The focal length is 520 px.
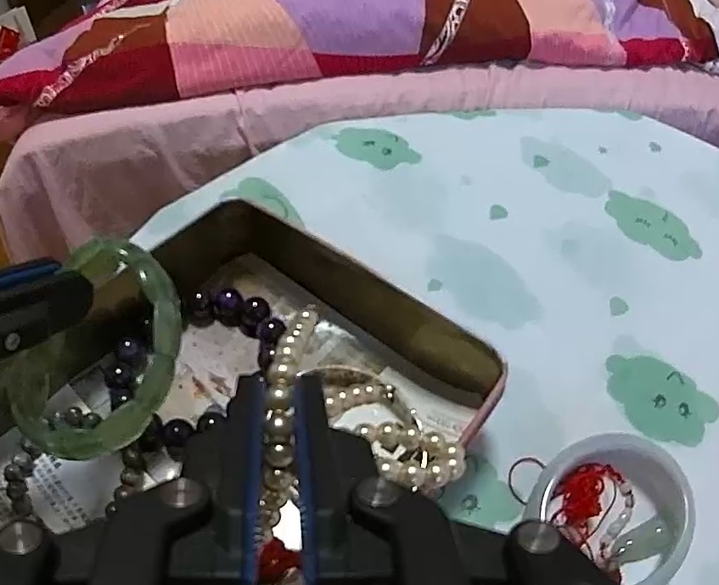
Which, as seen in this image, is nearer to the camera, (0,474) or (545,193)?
(0,474)

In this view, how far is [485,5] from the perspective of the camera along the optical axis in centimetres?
71.8

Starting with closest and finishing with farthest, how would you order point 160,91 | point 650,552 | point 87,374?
1. point 650,552
2. point 87,374
3. point 160,91

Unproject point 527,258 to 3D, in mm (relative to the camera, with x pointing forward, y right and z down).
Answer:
(277, 93, -17)

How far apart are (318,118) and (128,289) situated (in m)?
0.554

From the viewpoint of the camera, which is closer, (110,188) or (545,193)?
(545,193)

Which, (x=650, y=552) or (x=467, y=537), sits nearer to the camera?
(x=467, y=537)

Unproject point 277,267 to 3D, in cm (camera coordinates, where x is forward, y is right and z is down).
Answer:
(25.8, -4.1, -1.3)

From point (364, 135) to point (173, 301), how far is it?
0.777 feet

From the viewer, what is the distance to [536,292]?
0.262 meters

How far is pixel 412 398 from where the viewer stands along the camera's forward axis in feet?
0.722

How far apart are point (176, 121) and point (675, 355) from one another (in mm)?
673

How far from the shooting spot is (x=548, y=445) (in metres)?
0.208

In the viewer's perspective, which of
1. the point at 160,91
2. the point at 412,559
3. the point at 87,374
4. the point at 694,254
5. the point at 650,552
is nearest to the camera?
the point at 412,559

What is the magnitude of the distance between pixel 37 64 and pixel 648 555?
941 mm

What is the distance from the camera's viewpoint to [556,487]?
0.612 ft

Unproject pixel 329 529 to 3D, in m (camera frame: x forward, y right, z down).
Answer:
(0.076, -0.004, 0.037)

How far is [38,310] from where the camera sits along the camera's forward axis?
5.04 inches

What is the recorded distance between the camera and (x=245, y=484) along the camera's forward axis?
81 mm

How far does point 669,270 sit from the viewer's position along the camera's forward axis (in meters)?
0.266

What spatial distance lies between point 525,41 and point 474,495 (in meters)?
0.747

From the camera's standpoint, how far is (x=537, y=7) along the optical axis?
0.742 metres
